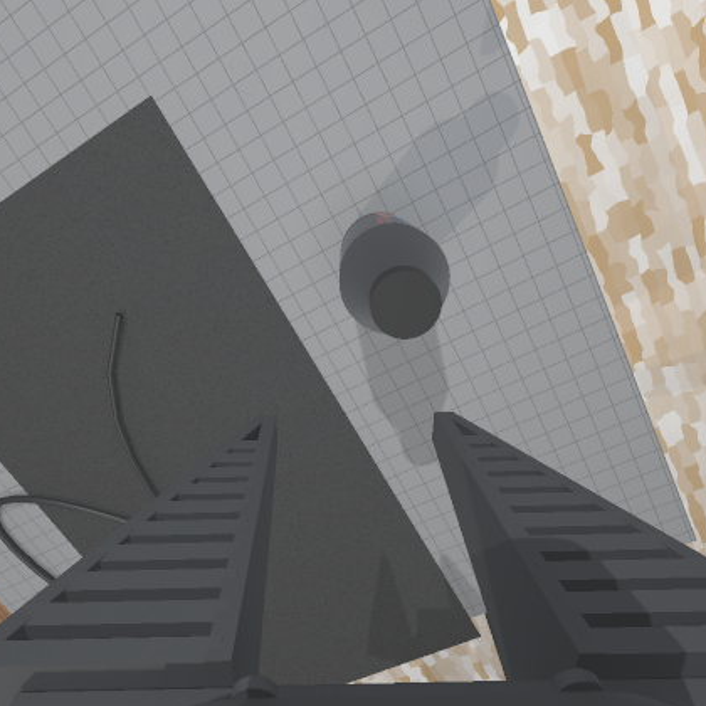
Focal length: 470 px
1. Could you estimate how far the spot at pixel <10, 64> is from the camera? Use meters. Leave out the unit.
0.300
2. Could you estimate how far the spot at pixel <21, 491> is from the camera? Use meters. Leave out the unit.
0.420
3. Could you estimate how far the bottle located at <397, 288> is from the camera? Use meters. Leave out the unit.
0.197
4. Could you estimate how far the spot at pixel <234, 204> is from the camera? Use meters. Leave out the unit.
0.336
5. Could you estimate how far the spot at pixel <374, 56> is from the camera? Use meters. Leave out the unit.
0.306
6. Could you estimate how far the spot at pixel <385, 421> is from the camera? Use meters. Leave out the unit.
0.401
